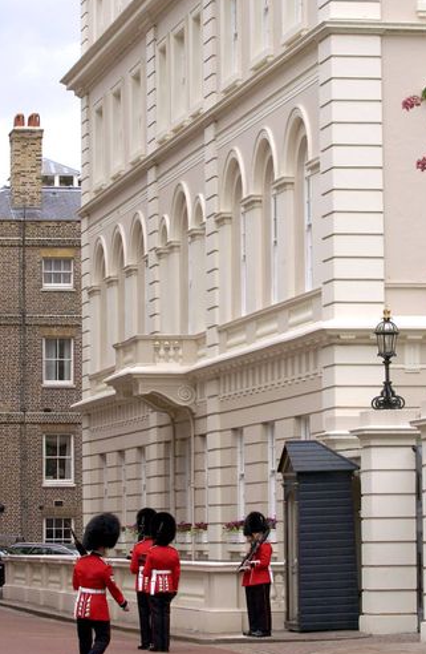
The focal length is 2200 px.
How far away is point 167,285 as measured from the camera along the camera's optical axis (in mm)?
47332

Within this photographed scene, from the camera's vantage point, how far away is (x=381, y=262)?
3450 cm

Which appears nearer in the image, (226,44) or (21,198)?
(226,44)

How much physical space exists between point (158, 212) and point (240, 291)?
22.2ft

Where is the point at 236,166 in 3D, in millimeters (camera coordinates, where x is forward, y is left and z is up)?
(41231, -449, 3002)

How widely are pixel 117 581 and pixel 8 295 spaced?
35.7 m

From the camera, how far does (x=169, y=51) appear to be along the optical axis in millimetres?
46919

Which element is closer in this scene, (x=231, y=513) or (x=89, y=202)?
(x=231, y=513)

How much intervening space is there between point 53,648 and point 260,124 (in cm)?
1335

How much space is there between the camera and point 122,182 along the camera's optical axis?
50.9m

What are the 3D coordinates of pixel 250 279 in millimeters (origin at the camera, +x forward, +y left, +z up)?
(40181, -679, 861)

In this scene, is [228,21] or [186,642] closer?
[186,642]

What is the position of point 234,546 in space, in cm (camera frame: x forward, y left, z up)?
(4078, -39, -406)

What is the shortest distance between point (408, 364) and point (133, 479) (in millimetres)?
17223

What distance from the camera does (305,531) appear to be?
30.7m

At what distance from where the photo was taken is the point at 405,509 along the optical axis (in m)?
30.0

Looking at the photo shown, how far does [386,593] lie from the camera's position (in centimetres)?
2996

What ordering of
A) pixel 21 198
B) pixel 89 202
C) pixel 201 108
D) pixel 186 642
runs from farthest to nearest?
pixel 21 198 > pixel 89 202 > pixel 201 108 > pixel 186 642

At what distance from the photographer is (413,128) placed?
34.7m

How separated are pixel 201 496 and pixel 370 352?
1004 cm

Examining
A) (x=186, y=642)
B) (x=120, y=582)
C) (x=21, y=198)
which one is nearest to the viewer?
(x=186, y=642)

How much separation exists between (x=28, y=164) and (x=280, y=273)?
38.0 meters

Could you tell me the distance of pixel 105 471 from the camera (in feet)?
178
